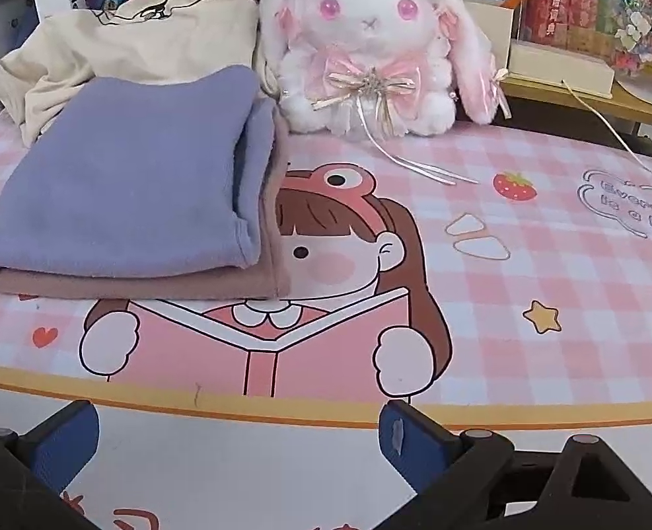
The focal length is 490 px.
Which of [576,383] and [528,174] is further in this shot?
[528,174]

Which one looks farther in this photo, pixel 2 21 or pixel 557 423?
pixel 2 21

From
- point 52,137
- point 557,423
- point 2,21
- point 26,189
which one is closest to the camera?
point 557,423

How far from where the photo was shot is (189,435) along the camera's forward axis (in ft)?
0.702

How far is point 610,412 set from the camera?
23.0cm

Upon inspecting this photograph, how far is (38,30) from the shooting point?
0.401 metres

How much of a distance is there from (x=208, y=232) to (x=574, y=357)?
0.218 meters

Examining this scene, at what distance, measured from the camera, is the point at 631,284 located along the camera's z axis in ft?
0.998

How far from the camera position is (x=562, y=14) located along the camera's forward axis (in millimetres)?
435

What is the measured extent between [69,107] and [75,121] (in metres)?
0.033

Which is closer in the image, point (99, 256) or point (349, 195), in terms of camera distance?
point (99, 256)

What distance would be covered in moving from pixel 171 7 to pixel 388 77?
0.238 meters

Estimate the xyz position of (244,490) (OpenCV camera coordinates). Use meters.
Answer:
(-0.033, 0.098, 0.196)

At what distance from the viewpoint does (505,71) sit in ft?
1.375

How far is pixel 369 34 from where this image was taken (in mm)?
357

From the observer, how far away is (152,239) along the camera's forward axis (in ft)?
0.851

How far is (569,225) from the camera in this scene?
0.347m

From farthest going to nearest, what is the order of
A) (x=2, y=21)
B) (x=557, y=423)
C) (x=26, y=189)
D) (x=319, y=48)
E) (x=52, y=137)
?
(x=2, y=21) → (x=319, y=48) → (x=52, y=137) → (x=26, y=189) → (x=557, y=423)

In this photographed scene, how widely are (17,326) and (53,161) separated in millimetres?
123

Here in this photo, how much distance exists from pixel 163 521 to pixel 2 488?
0.143 meters

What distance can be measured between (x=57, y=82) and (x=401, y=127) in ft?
1.101

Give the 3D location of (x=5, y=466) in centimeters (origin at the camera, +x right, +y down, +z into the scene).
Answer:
(-5.3, 3.4, 6.5)

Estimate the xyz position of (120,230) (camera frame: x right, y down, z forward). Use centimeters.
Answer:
(-11.7, -2.1, 26.6)
